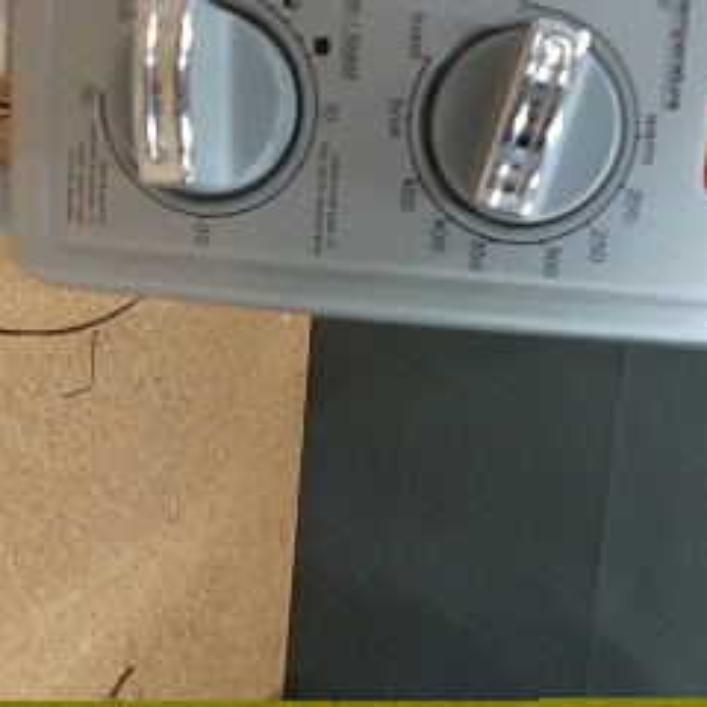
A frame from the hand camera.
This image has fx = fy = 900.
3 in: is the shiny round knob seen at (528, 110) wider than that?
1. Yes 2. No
2
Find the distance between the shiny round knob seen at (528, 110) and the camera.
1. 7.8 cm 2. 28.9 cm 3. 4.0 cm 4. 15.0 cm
4
